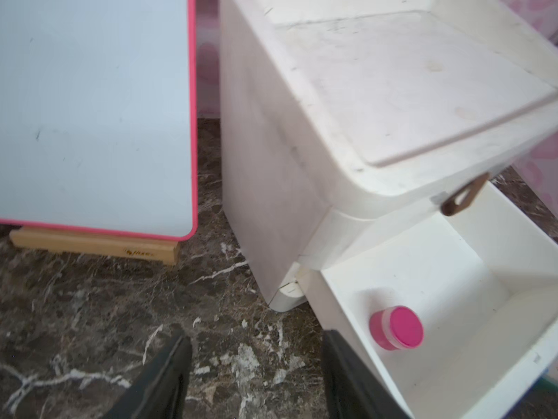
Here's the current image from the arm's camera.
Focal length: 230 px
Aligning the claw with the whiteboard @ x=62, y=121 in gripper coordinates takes 19 cm left and 6 cm up.
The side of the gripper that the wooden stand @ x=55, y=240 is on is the left.
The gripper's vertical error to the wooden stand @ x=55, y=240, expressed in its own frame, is 7 cm down.
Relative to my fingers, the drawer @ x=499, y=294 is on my right.
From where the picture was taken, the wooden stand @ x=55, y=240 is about 27 cm away.
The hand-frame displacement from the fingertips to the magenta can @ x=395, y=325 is 13 cm right, 9 cm down and 8 cm forward.
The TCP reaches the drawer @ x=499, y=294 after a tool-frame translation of 28 cm right, 12 cm down and 14 cm forward.
